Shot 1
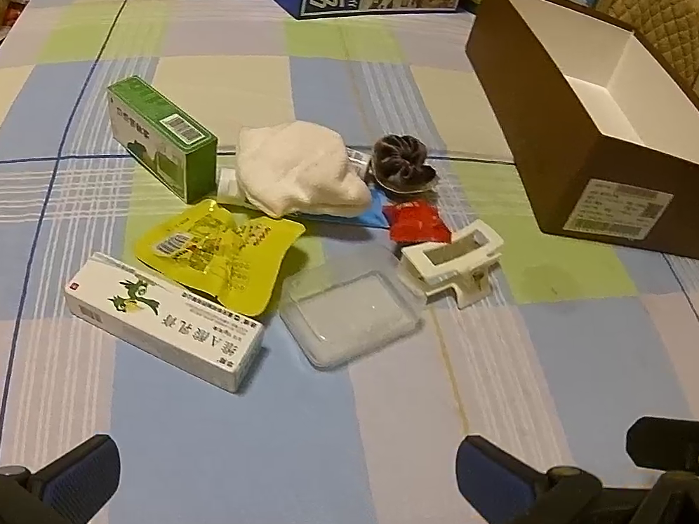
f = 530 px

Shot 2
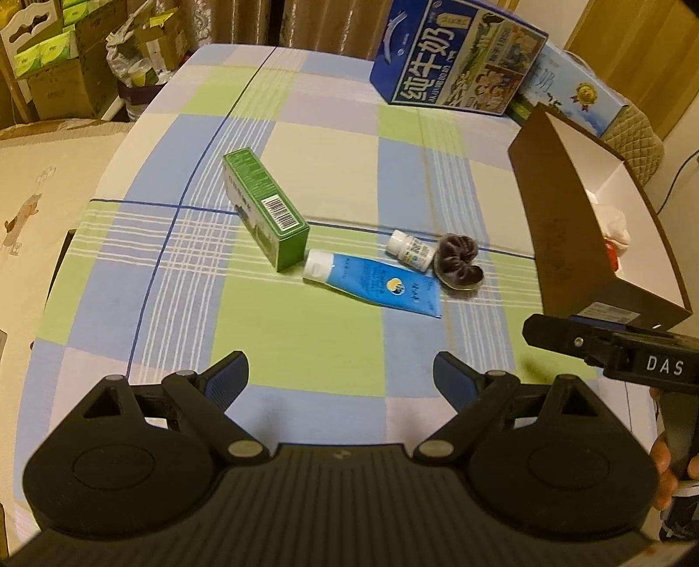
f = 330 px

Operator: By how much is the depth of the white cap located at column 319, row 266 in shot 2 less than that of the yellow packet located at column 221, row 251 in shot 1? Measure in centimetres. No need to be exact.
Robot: 7 centimetres.
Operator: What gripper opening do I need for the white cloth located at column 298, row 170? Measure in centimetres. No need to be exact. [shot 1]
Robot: 9 centimetres.
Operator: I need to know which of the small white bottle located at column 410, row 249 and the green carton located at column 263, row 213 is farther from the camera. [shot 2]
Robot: The small white bottle.
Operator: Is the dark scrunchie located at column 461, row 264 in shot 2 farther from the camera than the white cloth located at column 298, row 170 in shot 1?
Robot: No.
